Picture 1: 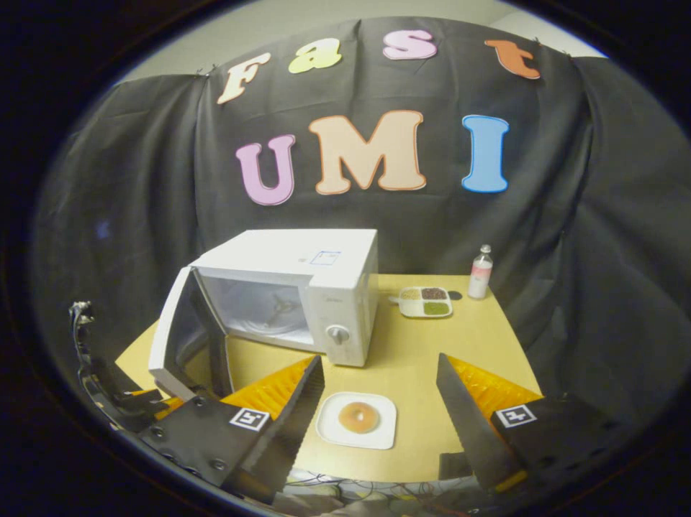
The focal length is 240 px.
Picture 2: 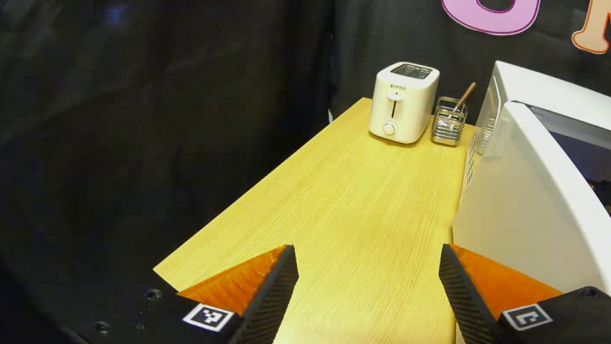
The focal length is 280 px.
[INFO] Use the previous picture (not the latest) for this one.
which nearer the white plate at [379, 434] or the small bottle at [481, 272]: the white plate
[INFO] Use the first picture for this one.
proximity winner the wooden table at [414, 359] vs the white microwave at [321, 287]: the white microwave
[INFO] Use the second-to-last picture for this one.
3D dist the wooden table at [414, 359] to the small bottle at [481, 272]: 34.5 centimetres
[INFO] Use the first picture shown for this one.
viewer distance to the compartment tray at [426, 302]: 63.8 centimetres
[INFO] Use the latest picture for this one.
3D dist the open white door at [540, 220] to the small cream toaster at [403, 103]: 44.7 centimetres
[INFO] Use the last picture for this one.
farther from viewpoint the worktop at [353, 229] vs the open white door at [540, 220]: the worktop
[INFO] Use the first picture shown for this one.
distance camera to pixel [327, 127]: 63.6 centimetres
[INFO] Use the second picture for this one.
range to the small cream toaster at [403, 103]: 54.1 centimetres
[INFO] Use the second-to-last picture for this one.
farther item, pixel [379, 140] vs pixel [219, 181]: pixel [219, 181]
